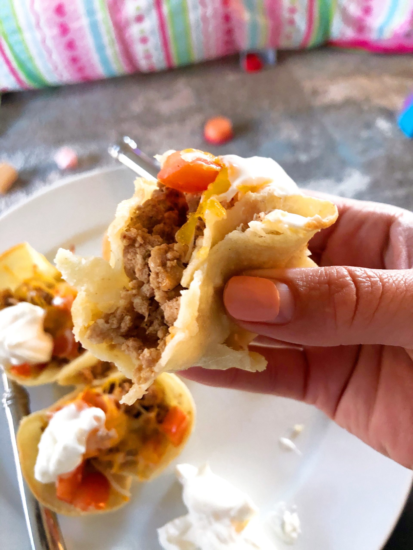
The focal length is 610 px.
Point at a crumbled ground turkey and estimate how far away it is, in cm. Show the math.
Position in the image: (150, 279)
Edge pixels: (135, 380), (169, 188)
Span in pixels = sqrt((169 - 135)^2 + (380 - 188)^2) = 195 px
Actual span: about 5.0 cm
Distance = focal length * actual span / span in pixels = 610 * 5.0 / 195 = 15.6 cm
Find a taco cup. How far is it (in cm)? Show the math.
Position in the image: (188, 264)
Edge pixels: (95, 354), (282, 171)
Span in pixels = sqrt((282 - 95)^2 + (354 - 171)^2) = 262 px
Actual span: about 6.7 cm
Distance = focal length * actual span / span in pixels = 610 * 6.7 / 262 = 15.6 cm
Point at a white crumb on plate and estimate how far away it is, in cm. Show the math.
Position in the image: (285, 523)
Edge pixels: (278, 504), (293, 543)
Span in pixels = sqrt((293 - 278)^2 + (543 - 504)^2) = 42 px
Actual span: about 1.4 cm
Distance = focal length * actual span / span in pixels = 610 * 1.4 / 42 = 20.3 cm
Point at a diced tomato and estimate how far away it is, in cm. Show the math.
Position in the image: (189, 170)
Edge pixels: (157, 175), (221, 167)
Span in pixels = sqrt((221 - 157)^2 + (175 - 167)^2) = 64 px
Actual span: about 1.6 cm
Distance = focal length * actual span / span in pixels = 610 * 1.6 / 64 = 15.2 cm
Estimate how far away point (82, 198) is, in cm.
26.1
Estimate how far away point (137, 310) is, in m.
0.157
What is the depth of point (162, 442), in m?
0.224
